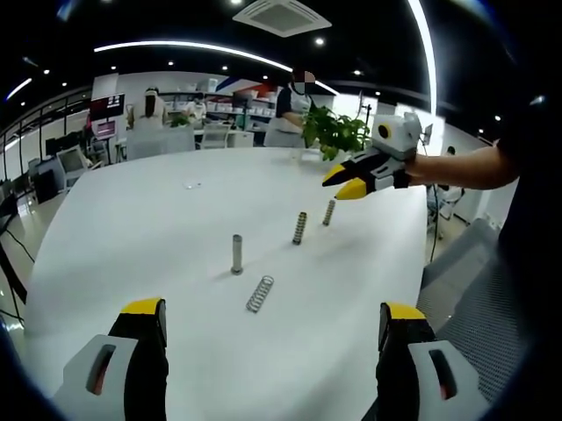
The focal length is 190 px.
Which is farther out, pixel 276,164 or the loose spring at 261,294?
pixel 276,164
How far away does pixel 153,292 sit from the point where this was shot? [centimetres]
17.8 cm
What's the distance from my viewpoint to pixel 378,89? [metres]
3.738 m
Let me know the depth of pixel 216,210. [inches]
15.1 in
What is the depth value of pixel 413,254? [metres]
0.324 m
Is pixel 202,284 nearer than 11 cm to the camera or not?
no
